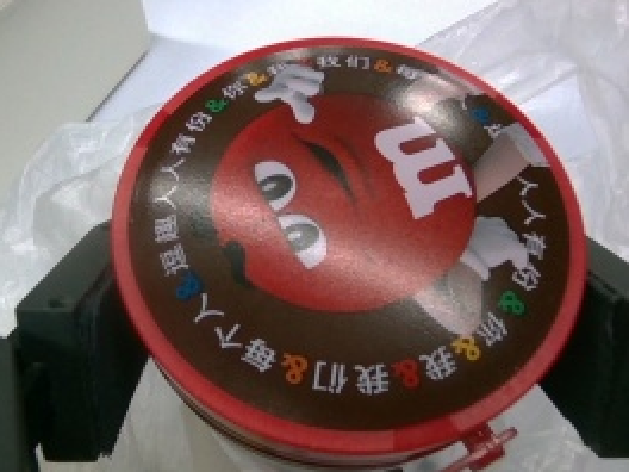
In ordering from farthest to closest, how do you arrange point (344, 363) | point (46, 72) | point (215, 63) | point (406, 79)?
point (215, 63) → point (46, 72) → point (406, 79) → point (344, 363)

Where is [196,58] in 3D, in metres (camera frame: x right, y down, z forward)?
(-0.066, -0.099, 0.285)

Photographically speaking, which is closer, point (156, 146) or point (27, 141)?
point (156, 146)

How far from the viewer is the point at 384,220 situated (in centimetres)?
7.3

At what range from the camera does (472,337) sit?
6.7 cm

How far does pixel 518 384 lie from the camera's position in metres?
0.065

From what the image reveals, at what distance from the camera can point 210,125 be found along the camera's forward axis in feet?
0.262

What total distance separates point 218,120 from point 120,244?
0.081 feet

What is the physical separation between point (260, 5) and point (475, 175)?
10.69 inches

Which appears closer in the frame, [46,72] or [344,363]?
[344,363]

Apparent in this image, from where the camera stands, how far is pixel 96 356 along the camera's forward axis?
0.068 meters

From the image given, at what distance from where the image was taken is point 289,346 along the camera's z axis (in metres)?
0.065

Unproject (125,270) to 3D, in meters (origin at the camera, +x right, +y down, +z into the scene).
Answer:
(-0.025, 0.005, 0.068)

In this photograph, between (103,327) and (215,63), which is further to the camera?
(215,63)

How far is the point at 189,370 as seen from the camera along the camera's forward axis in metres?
0.063

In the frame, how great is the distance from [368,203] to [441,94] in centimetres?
2.5

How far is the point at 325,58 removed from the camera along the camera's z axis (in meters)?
0.087

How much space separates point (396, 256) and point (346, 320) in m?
0.012

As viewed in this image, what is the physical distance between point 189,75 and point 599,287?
0.249m

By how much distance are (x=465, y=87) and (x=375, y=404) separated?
53 mm

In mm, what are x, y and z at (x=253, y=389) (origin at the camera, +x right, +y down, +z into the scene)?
(-7, 19, 63)

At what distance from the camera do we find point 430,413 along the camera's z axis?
63 mm

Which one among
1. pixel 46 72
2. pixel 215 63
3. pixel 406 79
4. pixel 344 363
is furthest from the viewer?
pixel 215 63
